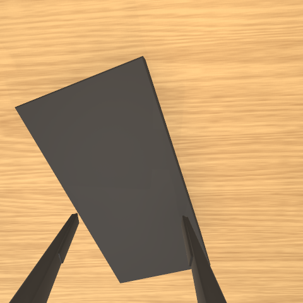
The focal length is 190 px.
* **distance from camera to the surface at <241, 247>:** 21.3 centimeters
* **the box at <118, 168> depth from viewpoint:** 13.3 centimeters
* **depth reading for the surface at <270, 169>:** 17.6 centimeters
